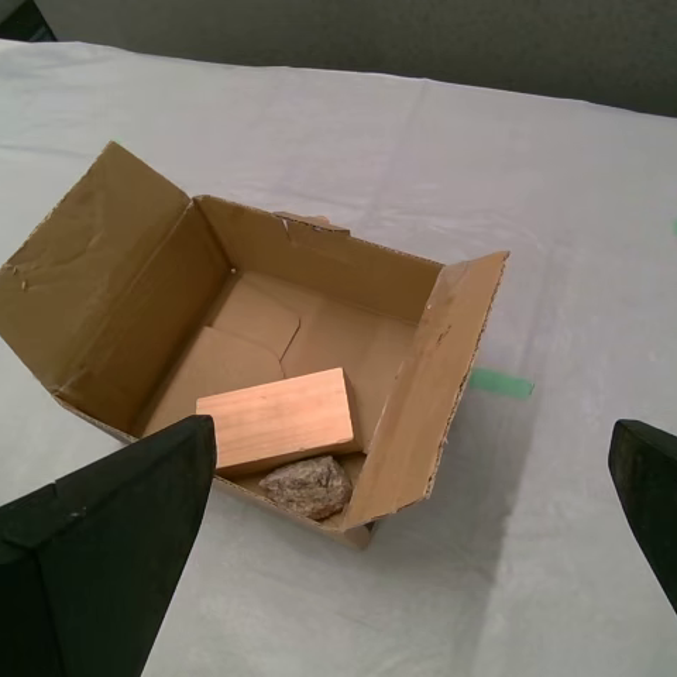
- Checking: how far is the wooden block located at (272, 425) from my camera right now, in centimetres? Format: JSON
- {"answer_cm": 42.1}
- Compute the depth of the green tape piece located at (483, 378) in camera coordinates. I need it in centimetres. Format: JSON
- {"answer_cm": 46.8}
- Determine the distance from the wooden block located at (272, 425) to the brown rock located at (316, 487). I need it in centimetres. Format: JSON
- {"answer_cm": 5.8}
